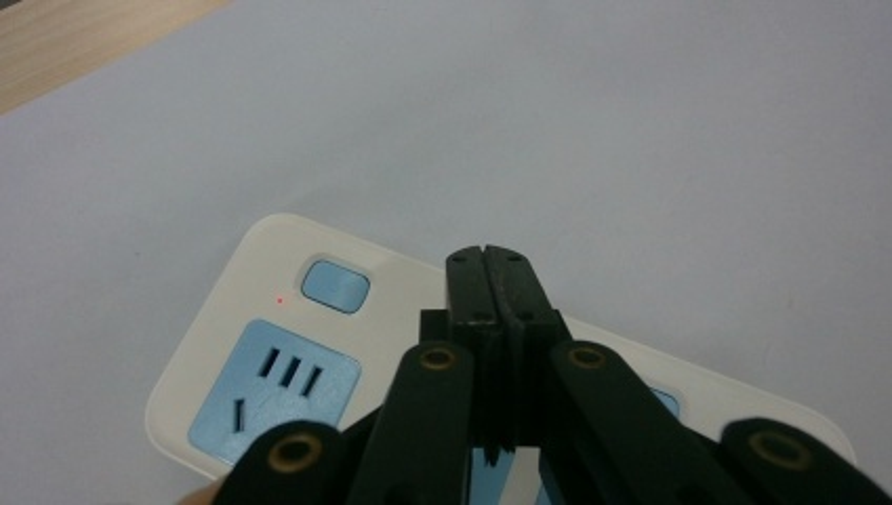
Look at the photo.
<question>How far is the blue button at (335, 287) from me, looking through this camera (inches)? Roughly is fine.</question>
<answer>Approximately 5 inches.</answer>
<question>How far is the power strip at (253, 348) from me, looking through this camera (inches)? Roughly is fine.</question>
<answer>Approximately 5 inches.</answer>
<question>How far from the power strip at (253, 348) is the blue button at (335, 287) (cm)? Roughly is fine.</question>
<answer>Approximately 3 centimetres.</answer>
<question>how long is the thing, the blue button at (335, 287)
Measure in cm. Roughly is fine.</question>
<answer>Approximately 2 centimetres.</answer>
